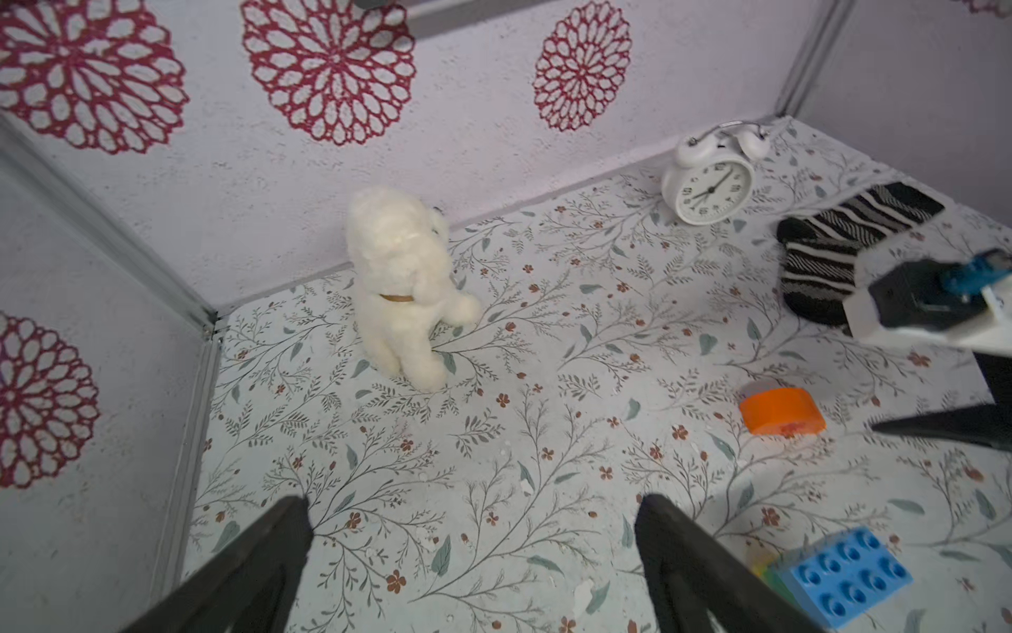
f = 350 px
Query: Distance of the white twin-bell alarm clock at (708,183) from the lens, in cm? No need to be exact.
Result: 49 cm
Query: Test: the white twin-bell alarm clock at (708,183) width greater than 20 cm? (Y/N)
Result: N
